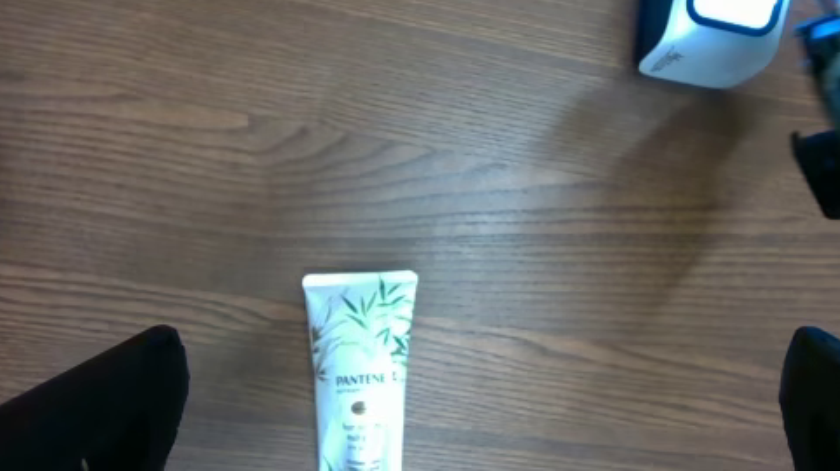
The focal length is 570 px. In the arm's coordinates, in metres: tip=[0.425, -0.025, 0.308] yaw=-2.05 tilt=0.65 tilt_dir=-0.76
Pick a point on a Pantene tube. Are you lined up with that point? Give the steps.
Pantene tube: pixel (357, 302)
Where the gripper would land if lowered straight down: (380, 275)
Gap right in the picture ≈ -0.015 m
Gap up in the picture ≈ -0.017 m
Picture right, in the arm's axes = (cos(yaw), sin(yaw)) = (cos(-2.05), sin(-2.05)) = (-0.461, -0.887)
Picture up, in the arm's axes = (-sin(yaw), cos(yaw)) = (0.887, -0.461)
Move = gap right × picture right + gap up × picture up = -0.015 × (-0.461, -0.887) + (-0.017) × (0.887, -0.461) = (-0.008, 0.021) m
Goal = tip + move = (0.425, -0.025) + (-0.008, 0.021) = (0.417, -0.004) m
Length of the move = √((-0.008)² + 0.021²) = 0.022 m
Lined up (within 0.02 m)? 0.022 ≥ 0.02, so no
